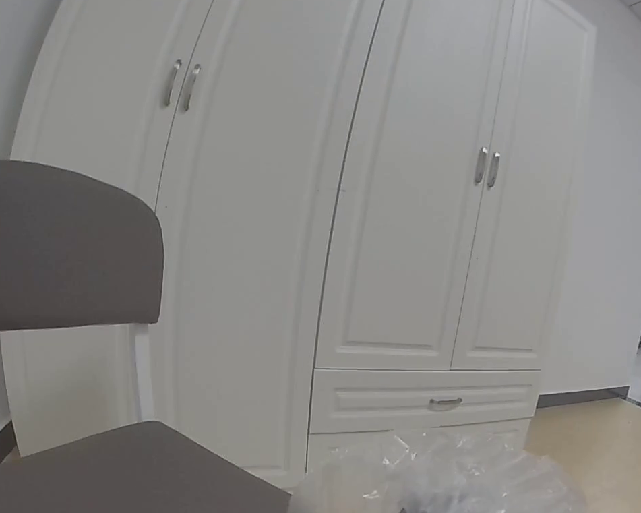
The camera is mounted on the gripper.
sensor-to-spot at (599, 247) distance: 165 cm
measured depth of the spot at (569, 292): 163 cm
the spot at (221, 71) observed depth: 80 cm
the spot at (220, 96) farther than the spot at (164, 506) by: 45 cm
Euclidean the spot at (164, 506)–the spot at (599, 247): 229 cm
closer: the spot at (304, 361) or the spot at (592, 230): the spot at (304, 361)
